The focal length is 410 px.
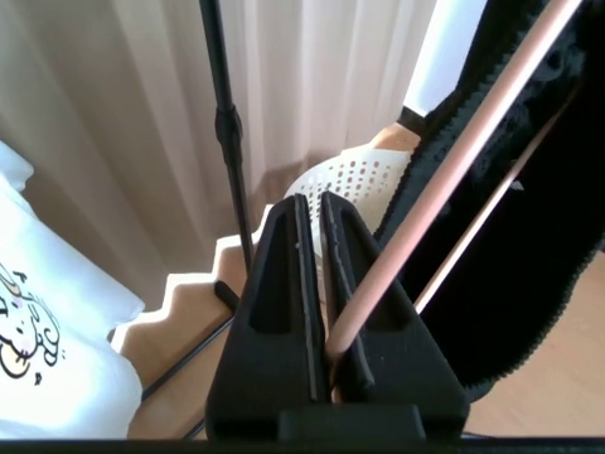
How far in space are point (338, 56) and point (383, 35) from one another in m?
0.190

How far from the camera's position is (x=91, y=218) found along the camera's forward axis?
2.472 feet

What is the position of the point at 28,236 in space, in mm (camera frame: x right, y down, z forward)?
(-375, 13, 543)

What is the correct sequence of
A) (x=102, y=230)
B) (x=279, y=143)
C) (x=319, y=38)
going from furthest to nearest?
(x=279, y=143) → (x=319, y=38) → (x=102, y=230)

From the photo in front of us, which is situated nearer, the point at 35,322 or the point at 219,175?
the point at 35,322

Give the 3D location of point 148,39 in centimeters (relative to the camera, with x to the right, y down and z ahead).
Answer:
(-24.5, -29.9, 64.1)

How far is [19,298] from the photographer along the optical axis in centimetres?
49.3

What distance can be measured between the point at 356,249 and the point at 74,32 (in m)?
0.624

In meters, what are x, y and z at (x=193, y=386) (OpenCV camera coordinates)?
(-0.284, 0.418, 1.064)

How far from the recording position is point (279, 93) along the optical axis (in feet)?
3.179

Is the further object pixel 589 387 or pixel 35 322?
pixel 589 387

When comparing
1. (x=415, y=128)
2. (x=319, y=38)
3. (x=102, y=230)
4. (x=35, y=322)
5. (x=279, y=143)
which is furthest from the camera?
(x=415, y=128)

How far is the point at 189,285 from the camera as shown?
122.8cm

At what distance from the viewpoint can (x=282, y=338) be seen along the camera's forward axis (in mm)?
84

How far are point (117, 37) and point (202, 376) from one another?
2.745 feet

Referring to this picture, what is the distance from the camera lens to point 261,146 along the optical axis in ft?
3.478

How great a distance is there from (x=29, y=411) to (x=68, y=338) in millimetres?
148

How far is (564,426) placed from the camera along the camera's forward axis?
1.034 metres

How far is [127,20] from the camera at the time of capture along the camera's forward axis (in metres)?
0.575

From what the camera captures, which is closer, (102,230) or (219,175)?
(102,230)

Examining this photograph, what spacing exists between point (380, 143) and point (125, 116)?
1.078 m

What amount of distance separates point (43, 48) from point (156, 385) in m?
0.820

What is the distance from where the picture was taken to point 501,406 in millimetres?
1063
